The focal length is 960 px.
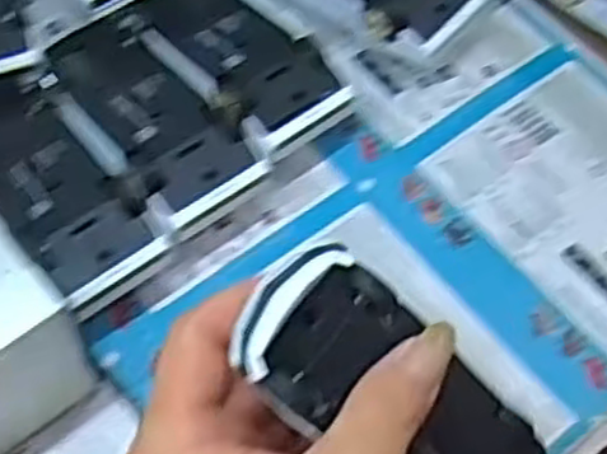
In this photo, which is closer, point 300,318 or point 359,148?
point 300,318

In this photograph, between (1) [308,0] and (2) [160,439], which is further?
(1) [308,0]

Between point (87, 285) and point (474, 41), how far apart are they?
0.243 metres

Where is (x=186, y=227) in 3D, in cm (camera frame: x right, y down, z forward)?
(-4.9, 0.0, 40.1)

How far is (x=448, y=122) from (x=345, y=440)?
230 mm

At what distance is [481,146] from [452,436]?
0.580ft

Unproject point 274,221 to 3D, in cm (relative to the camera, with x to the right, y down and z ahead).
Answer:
(-1.3, -0.2, 43.9)

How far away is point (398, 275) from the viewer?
0.431 metres

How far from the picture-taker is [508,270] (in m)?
0.431

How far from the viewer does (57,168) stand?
40.7cm

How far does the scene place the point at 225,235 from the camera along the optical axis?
1.424ft

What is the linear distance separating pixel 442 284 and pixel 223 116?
0.123 metres

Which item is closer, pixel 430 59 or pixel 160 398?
pixel 160 398

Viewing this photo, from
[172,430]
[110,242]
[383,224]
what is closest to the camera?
[172,430]

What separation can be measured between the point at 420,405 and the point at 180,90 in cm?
19.9

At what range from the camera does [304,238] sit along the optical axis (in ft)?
1.440

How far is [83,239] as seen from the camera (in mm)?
387

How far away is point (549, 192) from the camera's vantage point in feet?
1.475

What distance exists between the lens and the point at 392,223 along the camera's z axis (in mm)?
445

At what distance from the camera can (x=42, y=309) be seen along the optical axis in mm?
328

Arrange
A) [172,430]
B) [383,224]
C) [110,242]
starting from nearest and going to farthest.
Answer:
[172,430]
[110,242]
[383,224]

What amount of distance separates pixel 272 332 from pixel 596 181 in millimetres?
226

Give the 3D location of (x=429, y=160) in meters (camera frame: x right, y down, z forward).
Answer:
(0.061, -0.032, 0.461)
